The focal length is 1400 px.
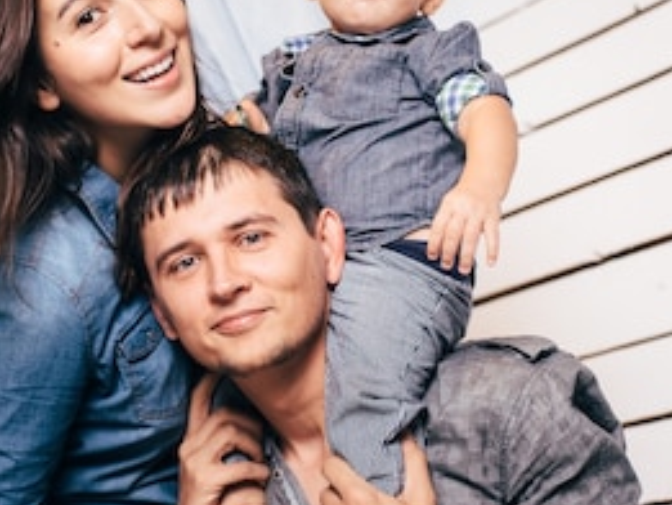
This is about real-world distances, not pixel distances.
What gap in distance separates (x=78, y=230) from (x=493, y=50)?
1410 millimetres

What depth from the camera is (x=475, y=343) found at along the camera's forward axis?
1499 mm

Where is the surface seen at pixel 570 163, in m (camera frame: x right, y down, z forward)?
(0.40, -0.15, 2.49)

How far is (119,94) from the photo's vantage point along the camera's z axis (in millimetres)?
1538

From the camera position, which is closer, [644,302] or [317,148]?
[317,148]

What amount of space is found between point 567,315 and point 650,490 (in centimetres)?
35

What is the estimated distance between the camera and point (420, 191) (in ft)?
5.38

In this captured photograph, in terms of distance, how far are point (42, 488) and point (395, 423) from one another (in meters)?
0.38

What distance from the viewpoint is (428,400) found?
1.43m

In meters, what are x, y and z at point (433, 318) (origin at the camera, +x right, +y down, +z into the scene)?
(0.10, 0.07, 1.48)

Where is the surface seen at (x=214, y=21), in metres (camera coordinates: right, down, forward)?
(-0.19, -0.36, 2.21)

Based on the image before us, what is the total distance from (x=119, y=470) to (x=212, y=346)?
204mm

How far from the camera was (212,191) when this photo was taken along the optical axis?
1.47 m

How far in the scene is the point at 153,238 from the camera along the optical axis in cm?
148

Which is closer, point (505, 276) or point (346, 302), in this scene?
point (346, 302)

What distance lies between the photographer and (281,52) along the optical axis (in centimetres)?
186

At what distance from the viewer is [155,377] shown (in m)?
1.51

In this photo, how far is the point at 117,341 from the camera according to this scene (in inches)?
58.2

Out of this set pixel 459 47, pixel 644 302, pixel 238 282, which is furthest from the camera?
pixel 644 302

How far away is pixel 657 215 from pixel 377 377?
1027mm

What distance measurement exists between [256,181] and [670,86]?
3.57 feet

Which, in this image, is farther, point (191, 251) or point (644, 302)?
point (644, 302)

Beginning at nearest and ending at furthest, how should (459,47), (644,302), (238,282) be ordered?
(238,282) → (459,47) → (644,302)
